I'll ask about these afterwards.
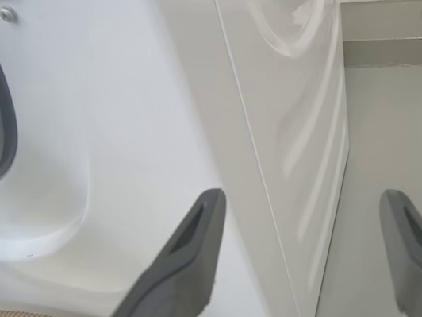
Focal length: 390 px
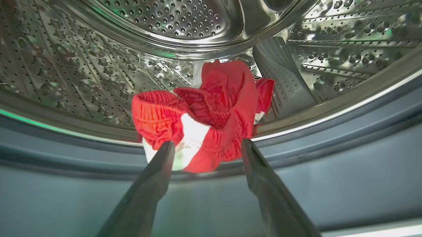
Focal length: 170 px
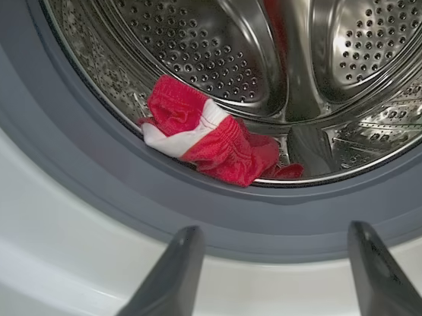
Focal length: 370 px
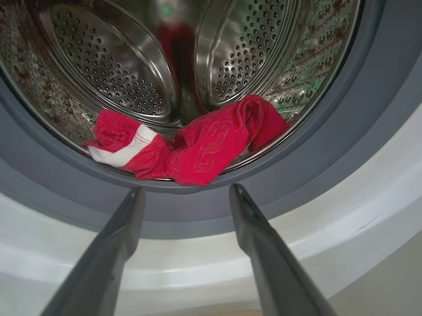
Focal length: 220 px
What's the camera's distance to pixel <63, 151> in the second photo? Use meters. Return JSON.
{"estimate_m": 0.115}
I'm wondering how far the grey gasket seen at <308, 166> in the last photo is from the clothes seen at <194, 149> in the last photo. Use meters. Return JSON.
{"estimate_m": 0.115}
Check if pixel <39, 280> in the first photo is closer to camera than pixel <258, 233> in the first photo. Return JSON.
{"estimate": false}
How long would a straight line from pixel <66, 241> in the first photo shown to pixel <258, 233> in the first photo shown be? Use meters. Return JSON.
{"estimate_m": 0.160}
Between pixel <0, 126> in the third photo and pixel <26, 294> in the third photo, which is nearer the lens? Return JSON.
{"estimate": "pixel <0, 126> in the third photo"}
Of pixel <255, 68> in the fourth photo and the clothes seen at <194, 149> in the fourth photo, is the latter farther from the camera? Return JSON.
{"estimate": false}
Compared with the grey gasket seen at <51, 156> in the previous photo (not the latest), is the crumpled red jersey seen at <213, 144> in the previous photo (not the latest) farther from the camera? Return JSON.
{"estimate": true}
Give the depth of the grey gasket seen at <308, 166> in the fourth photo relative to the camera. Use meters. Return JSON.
{"estimate_m": 0.207}
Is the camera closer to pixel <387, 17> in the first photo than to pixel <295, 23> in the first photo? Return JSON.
{"estimate": false}
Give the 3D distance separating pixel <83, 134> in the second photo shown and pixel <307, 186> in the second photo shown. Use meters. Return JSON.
{"estimate_m": 0.182}
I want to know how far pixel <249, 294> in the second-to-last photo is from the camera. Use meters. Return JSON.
{"estimate_m": 0.275}
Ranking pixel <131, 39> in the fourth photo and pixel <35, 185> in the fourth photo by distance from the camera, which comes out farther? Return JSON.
{"estimate": "pixel <131, 39> in the fourth photo"}
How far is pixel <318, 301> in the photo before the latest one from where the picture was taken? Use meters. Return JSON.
{"estimate_m": 0.275}
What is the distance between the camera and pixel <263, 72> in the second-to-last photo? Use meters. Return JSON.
{"estimate_m": 0.537}
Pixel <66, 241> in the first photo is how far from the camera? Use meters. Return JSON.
{"estimate_m": 0.341}
